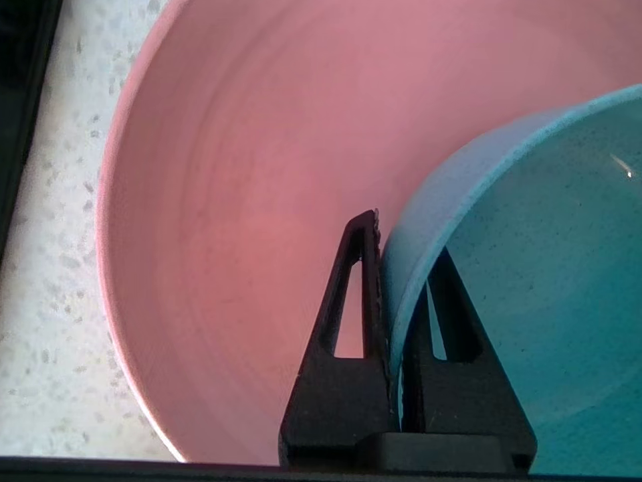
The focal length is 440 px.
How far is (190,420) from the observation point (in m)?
0.131

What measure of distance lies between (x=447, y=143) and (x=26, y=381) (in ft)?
0.486

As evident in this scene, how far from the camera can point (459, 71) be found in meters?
0.127

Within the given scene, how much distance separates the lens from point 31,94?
0.117 meters

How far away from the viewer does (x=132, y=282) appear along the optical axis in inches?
4.74

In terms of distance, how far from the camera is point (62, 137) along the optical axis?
0.121 m

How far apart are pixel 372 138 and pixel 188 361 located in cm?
8.5

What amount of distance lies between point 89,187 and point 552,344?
0.159 metres

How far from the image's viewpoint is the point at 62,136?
121mm

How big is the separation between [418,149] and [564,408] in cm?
10.7

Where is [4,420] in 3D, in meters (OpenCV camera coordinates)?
(-0.098, 0.056, 0.138)

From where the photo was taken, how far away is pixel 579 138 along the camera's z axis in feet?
0.429

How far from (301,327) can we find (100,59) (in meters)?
0.093

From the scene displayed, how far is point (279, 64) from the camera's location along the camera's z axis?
116 millimetres

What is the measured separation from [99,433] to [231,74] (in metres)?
0.119

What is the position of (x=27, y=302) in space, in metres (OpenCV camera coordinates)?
(-0.086, 0.018, 0.131)

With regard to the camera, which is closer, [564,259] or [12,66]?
[12,66]

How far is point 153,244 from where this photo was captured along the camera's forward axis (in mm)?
119

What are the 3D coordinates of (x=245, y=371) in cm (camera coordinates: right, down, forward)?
(-2.3, 4.0, 13.5)
